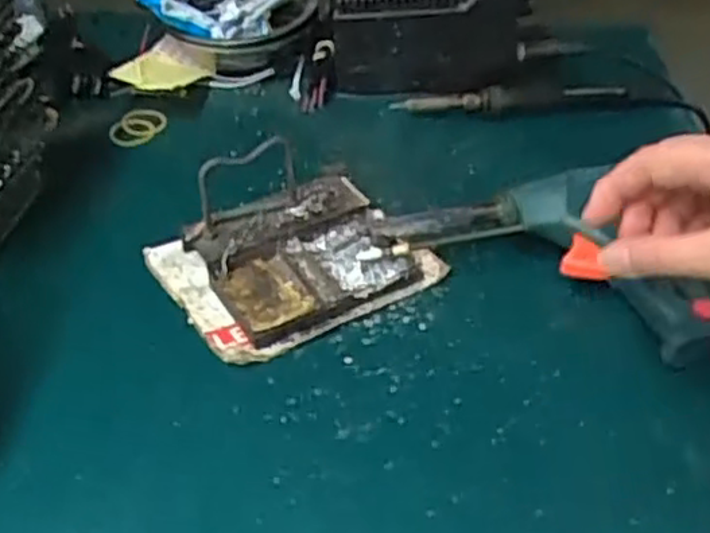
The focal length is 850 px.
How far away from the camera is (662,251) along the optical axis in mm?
390

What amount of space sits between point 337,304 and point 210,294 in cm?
7.5

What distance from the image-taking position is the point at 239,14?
67.1 centimetres

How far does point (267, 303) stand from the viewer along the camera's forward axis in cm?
47.8

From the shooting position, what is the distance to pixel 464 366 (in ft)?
1.488

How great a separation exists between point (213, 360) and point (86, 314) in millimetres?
94

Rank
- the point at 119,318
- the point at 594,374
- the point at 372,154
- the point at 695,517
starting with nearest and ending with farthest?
the point at 695,517
the point at 594,374
the point at 119,318
the point at 372,154

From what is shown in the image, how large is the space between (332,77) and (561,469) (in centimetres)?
37.9

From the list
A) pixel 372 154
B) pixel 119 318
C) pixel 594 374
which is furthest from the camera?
pixel 372 154

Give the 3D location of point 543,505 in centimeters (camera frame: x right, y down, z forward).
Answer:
(8.5, 10.8, 39.0)

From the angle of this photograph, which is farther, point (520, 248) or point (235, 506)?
point (520, 248)

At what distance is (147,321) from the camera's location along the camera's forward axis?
19.28 inches

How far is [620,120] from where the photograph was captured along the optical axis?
0.653 meters

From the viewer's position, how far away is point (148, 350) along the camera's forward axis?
1.544 ft

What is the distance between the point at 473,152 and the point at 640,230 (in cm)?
20.7

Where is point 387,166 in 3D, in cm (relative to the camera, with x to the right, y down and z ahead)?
(2.3, -7.1, 60.5)

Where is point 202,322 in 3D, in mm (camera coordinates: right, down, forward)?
(-86, 31, 478)

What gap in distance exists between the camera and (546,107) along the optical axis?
2.110 feet

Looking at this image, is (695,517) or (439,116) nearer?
(695,517)

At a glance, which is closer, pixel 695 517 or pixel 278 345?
pixel 695 517

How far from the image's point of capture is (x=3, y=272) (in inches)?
20.41

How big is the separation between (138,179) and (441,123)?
22.7 centimetres

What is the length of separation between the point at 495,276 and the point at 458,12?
22.7 cm
